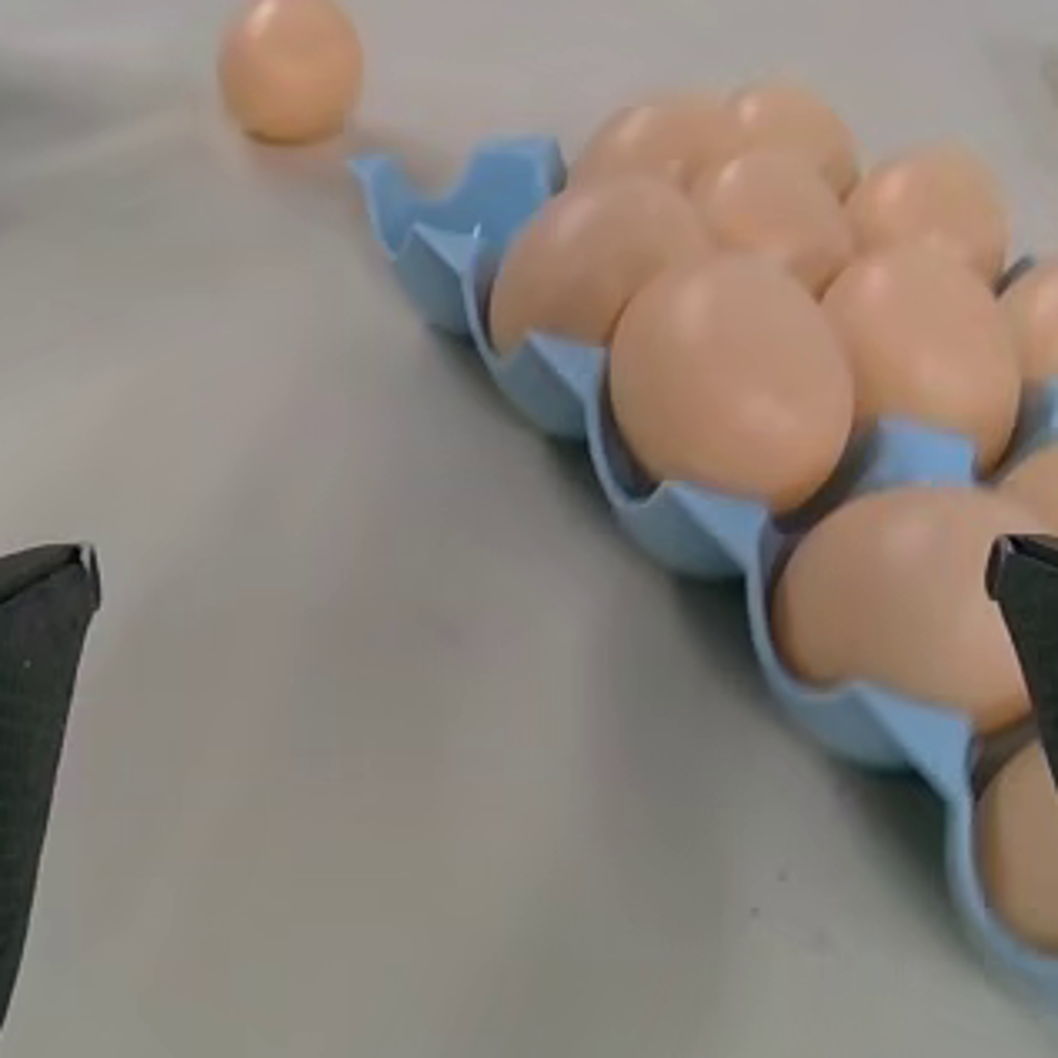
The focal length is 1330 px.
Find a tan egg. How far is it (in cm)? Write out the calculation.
Location: (729, 382)
Edges: (612, 343), (848, 402)
Size in pixels = sqrt((848 - 612)^2 + (402 - 343)^2) = 243 px
True size: about 4.2 cm
Distance = focal length * true size / size in pixels = 1330 * 4.2 / 243 = 23.0 cm
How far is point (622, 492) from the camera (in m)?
0.231
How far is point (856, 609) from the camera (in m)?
0.199
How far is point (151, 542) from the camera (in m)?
0.231
